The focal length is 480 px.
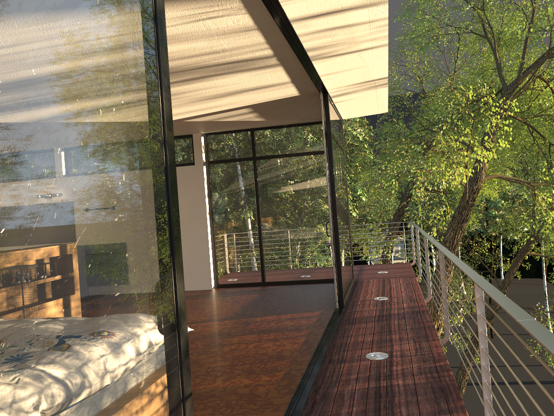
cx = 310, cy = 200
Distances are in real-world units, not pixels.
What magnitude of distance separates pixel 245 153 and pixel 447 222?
117 feet

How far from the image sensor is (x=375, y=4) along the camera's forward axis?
3.48 meters

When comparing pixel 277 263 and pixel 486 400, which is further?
pixel 277 263

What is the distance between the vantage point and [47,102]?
33.8 inches

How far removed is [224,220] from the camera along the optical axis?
7.62 metres

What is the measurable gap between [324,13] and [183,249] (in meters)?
5.17

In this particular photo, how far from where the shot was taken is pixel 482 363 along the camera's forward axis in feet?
7.67

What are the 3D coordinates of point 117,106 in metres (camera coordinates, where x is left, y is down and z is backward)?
(0.44, -0.21, -1.09)

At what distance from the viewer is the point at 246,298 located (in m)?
6.52

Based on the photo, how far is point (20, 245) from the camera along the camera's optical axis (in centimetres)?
77

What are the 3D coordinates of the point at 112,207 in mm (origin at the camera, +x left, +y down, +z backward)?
(429, 15, -1037)

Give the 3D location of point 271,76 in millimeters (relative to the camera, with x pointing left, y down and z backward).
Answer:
(368, -1175, -4511)

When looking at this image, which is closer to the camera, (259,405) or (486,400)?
(486,400)

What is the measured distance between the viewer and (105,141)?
3.38ft

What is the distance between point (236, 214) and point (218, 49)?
4253 millimetres

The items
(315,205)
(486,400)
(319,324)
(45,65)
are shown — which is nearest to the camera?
(45,65)

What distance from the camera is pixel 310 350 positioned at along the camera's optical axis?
3964 mm

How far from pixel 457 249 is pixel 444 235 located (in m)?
0.39

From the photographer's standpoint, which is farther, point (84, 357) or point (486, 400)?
point (486, 400)

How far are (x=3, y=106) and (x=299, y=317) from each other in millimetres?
4640

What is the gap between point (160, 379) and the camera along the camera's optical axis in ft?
3.90

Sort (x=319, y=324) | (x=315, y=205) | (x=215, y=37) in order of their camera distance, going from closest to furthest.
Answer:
(x=215, y=37), (x=319, y=324), (x=315, y=205)

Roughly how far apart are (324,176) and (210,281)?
8.06 ft
